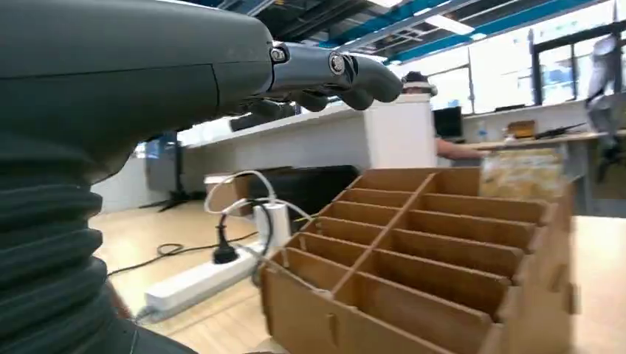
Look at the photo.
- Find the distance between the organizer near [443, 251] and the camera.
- 0.23 m.
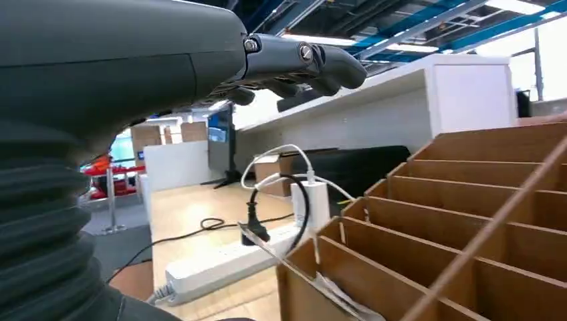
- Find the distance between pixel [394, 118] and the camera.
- 0.70 m.
